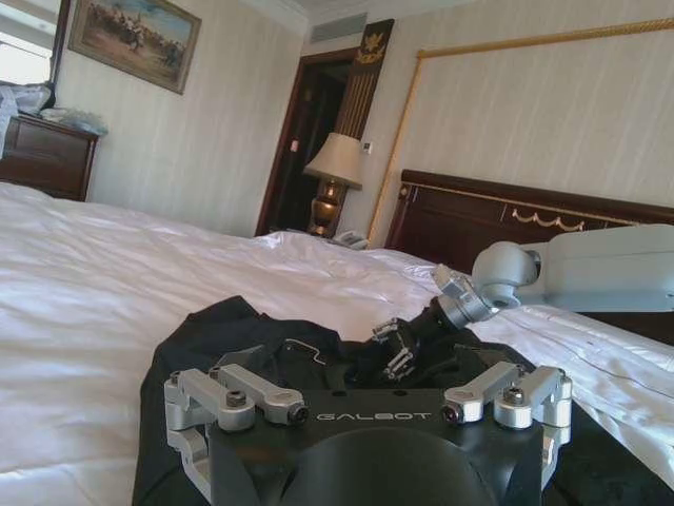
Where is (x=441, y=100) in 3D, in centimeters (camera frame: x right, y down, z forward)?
(65.9, -100.3, 264.3)

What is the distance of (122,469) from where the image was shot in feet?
1.028

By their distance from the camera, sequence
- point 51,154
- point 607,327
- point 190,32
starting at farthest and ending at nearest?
point 190,32
point 51,154
point 607,327

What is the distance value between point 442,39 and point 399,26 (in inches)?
18.67

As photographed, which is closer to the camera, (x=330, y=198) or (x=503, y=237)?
(x=503, y=237)

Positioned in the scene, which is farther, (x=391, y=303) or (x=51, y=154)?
(x=51, y=154)

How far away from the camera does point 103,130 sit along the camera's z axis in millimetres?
2739

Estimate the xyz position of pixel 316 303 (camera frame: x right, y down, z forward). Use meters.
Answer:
(-0.053, 0.108, 0.998)

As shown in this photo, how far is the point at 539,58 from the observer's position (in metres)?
2.189

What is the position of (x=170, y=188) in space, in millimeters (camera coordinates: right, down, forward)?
(-1452, -601, 3571)

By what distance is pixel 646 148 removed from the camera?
1.783 m

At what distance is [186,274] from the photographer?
91.3cm

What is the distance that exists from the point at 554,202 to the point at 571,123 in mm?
413

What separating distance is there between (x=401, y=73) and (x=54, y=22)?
2.385 metres

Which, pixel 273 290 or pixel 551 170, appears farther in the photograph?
pixel 551 170

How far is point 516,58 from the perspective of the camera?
2.287 m

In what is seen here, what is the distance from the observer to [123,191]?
335.2 centimetres

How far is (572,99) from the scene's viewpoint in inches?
80.23

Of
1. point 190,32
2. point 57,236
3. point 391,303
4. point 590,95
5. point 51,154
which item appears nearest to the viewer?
point 57,236

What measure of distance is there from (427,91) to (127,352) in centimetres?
268.4

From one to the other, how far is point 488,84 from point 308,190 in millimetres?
2010

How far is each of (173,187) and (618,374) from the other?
3.471 metres

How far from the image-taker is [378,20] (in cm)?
318.3
